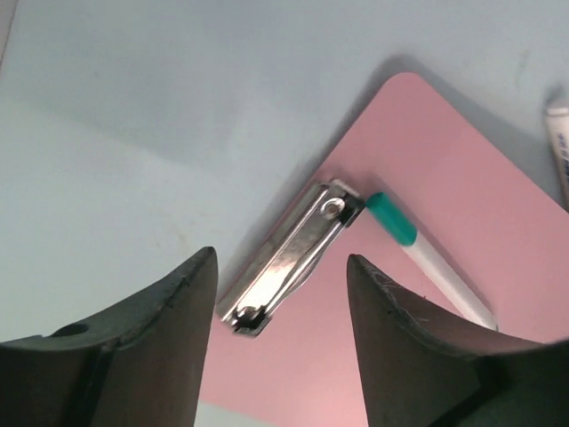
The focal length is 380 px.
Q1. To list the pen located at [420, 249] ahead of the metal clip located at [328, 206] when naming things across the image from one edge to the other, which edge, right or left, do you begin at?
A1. right

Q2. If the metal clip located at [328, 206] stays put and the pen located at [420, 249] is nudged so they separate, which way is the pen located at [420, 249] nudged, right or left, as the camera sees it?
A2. right

